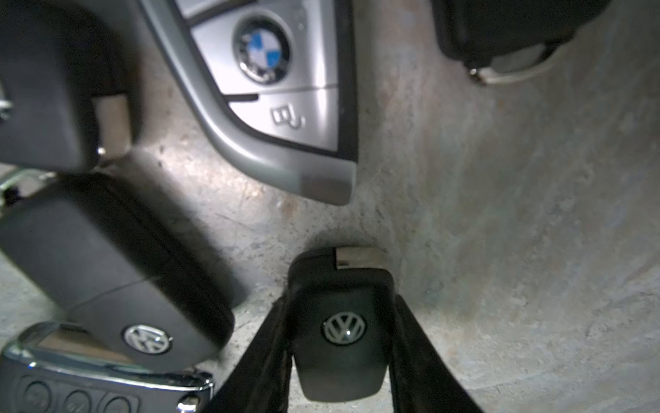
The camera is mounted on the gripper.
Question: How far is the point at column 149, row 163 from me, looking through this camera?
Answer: Maybe 7.1 centimeters.

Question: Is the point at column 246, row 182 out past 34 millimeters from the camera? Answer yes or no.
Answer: yes

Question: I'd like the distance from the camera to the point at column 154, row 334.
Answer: The camera is 7.9 centimeters from the point at column 154, row 334.

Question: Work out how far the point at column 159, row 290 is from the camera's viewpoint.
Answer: About 7.3 centimeters.

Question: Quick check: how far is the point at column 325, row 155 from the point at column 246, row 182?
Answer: That's roughly 2.8 centimeters.

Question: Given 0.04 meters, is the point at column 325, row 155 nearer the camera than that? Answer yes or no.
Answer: no

